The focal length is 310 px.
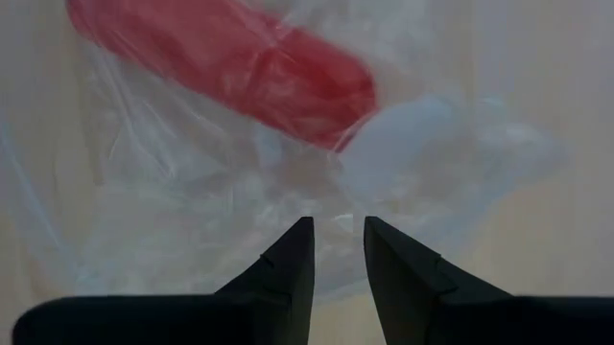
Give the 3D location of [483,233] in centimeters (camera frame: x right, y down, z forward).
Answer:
(10.1, 3.5, 18.1)

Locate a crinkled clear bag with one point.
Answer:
(192, 172)

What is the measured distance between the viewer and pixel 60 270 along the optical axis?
175mm

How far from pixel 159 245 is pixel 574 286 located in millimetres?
251

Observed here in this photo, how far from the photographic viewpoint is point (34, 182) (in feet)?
0.538

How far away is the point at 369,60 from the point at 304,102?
0.129ft

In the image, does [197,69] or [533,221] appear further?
[533,221]

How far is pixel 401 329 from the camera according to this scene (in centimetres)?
7.3

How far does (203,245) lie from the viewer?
0.175 m

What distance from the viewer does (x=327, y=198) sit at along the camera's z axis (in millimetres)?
173

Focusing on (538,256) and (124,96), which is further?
(538,256)

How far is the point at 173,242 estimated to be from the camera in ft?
0.571

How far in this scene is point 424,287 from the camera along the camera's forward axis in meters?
0.061

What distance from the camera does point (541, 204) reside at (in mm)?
179

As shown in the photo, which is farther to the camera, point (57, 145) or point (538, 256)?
point (538, 256)

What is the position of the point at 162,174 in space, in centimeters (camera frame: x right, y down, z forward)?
(-7.9, 0.0, 16.6)

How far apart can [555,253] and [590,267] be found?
0.083ft

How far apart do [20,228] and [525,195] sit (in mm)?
283
